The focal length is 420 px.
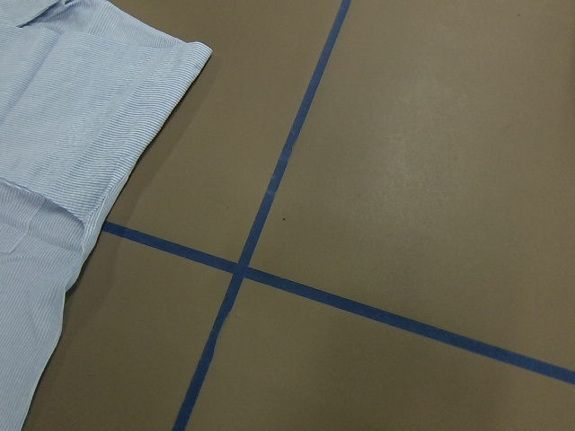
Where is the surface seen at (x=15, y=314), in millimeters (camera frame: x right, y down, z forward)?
(-236, 87, 358)

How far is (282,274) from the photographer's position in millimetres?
360

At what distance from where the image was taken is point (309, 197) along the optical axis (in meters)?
0.385

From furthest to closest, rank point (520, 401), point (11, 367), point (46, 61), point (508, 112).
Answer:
point (46, 61) → point (508, 112) → point (11, 367) → point (520, 401)

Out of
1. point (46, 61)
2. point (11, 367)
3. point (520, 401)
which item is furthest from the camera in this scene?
point (46, 61)

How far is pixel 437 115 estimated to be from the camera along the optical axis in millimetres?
409

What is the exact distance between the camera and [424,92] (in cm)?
41.9

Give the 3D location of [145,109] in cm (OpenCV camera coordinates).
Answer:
(-14.4, -10.6, 41.7)

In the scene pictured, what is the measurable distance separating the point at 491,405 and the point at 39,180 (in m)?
0.432

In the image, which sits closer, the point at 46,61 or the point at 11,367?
the point at 11,367

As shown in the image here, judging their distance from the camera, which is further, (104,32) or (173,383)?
(104,32)

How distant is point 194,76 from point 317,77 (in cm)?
12.8

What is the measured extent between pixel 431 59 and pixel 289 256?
25.7cm

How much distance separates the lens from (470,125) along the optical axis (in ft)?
1.323

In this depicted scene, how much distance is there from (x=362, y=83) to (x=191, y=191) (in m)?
0.205

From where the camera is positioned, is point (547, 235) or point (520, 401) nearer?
point (520, 401)

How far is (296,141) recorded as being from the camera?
407 mm

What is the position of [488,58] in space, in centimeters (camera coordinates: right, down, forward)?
(20.7, -16.1, 43.0)

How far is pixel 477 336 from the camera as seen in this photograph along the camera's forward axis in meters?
0.333

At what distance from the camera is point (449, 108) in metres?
0.411

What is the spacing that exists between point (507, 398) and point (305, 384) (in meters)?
0.154

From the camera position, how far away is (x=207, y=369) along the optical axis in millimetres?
335

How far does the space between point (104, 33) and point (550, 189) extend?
19.29 inches
